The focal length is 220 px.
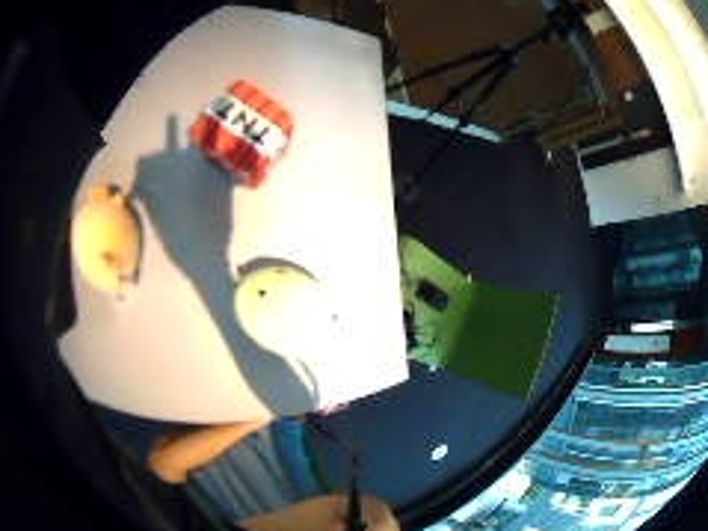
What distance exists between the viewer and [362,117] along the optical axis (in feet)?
1.25

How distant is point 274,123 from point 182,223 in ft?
0.64

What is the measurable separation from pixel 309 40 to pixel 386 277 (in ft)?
1.72

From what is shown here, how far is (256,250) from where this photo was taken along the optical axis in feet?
1.06

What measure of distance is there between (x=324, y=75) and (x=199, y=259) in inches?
15.68

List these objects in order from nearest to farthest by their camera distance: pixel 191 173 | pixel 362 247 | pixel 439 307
pixel 191 173 → pixel 362 247 → pixel 439 307

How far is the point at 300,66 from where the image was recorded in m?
0.32

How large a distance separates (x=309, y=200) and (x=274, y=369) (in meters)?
0.28

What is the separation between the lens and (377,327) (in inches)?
16.24

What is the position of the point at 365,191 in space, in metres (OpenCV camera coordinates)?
(0.020, -0.135, 0.394)

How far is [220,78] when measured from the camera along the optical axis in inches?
10.55

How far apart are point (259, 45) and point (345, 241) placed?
42.1cm

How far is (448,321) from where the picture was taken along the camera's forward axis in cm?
88.5

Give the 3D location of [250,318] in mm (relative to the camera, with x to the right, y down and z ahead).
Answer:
(-136, 72, 283)

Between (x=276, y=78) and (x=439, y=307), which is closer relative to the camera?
(x=276, y=78)

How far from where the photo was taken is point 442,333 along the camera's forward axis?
2.865 ft

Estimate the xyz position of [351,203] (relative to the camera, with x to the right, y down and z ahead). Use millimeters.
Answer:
(-7, -108, 382)

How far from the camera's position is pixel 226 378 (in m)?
0.31

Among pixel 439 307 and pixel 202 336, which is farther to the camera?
pixel 439 307

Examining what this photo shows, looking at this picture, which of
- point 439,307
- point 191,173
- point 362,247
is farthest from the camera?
point 439,307

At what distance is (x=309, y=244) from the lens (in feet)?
1.17

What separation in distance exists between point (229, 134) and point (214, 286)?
0.21 m
